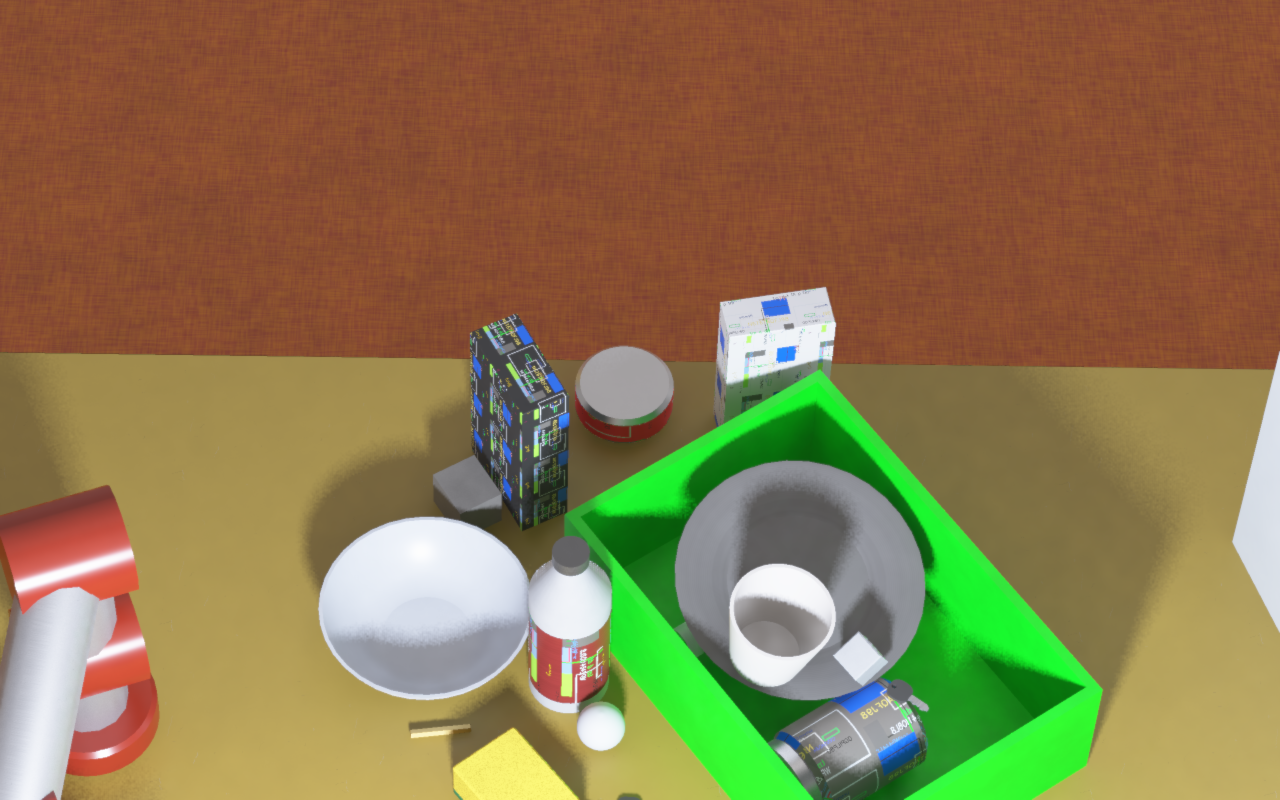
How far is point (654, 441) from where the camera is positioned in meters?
3.69

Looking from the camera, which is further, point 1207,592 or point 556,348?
point 556,348

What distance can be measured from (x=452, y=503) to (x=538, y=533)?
0.271 ft

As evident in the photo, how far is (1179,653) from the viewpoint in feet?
11.73

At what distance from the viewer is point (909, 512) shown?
354.8 centimetres

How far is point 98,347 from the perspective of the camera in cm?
470.2

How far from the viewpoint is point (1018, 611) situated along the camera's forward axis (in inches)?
136.09

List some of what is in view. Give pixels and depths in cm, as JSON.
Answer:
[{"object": "plate", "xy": [815, 540], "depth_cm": 351.5}]

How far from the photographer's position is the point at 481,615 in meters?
3.58

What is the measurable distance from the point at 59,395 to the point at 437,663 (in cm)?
43.0

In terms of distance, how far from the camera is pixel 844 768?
341.8 centimetres

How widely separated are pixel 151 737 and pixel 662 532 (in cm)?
46.3

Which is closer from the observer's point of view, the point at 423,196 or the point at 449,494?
the point at 449,494

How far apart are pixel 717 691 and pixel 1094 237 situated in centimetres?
154.5

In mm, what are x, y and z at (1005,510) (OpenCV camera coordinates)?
(313, 94, 3655)

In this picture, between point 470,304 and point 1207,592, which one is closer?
point 1207,592

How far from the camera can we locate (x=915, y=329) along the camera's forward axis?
474.2 cm

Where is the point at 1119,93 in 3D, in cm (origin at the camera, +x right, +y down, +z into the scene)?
(55.5, -35.5, 494.4)
